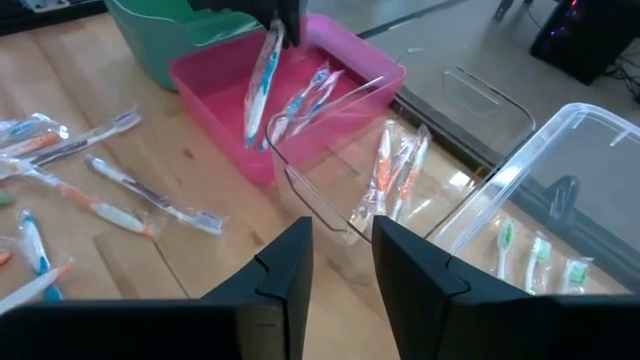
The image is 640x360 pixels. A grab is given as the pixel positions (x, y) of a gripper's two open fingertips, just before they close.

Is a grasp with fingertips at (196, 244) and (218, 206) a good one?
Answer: Yes

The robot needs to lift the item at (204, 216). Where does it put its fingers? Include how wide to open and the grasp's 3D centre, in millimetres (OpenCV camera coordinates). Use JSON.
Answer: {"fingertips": [[201, 244], [218, 208]], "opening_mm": 43, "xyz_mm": [-112, 50, 337]}

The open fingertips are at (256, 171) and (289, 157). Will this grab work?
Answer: Yes

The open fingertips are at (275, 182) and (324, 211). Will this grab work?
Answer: No

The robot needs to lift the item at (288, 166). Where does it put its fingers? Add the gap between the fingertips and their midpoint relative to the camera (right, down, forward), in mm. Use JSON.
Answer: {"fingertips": [[288, 221], [309, 175]], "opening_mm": 53, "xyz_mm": [-17, 17, 289]}

